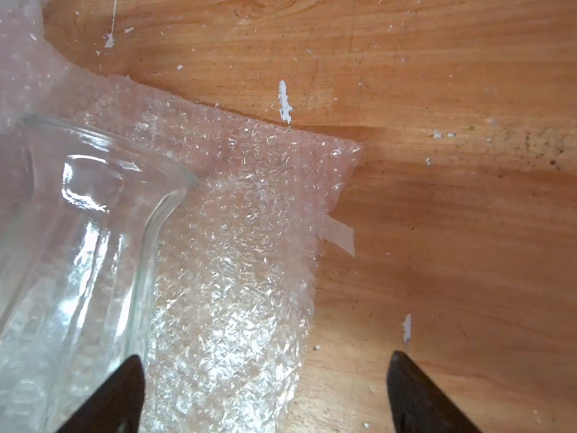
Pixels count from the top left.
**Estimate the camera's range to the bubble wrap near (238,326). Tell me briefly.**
Approximately 18.7 centimeters.

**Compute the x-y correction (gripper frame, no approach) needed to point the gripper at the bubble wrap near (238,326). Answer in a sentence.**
Go 1.9 centimeters to the left and 6.2 centimeters down.

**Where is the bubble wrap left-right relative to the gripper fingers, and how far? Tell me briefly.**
Something like 1.9 centimeters to the left.

